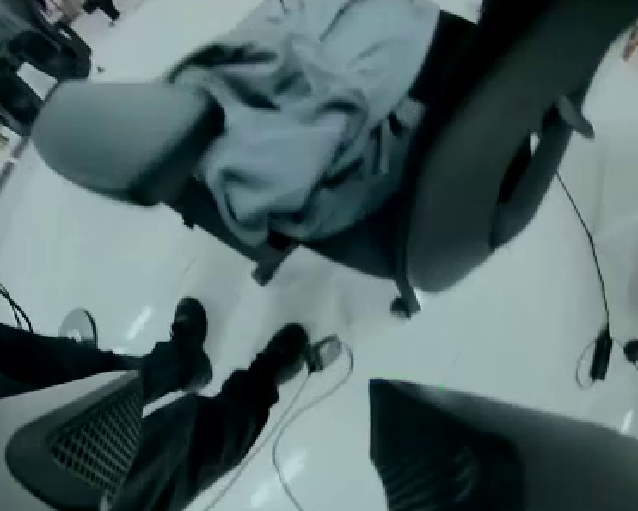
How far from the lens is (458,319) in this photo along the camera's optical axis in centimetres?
66.6

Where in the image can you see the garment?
[319, 97]

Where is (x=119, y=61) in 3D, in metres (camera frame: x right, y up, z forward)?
(-1.459, 1.564, 1.346)

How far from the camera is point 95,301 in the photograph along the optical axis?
818 millimetres

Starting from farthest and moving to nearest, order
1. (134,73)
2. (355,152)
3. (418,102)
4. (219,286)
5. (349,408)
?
(134,73), (219,286), (349,408), (418,102), (355,152)

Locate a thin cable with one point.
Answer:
[279, 458]

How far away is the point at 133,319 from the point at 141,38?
2193 millimetres

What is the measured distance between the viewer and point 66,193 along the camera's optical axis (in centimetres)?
102.3

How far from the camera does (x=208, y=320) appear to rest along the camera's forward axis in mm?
744

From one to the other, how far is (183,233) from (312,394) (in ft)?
2.232

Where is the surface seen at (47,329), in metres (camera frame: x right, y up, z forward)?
(-1.312, -0.386, 0.817)

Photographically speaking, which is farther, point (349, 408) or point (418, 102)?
point (349, 408)

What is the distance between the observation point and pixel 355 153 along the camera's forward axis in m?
0.266

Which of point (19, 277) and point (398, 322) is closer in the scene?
point (398, 322)

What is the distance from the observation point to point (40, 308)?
855 millimetres

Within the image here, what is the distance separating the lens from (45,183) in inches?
43.50

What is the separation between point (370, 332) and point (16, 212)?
247.8 cm

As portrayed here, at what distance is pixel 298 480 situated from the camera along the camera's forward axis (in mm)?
596

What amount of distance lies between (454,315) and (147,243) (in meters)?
1.048
